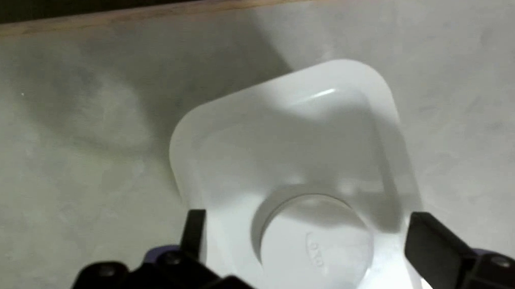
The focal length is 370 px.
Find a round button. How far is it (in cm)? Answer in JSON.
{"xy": [316, 251], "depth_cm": 17.5}
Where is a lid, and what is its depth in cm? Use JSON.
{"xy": [291, 135], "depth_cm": 17.2}
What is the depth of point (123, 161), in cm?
34.4
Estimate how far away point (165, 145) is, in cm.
33.9
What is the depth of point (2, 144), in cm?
35.0
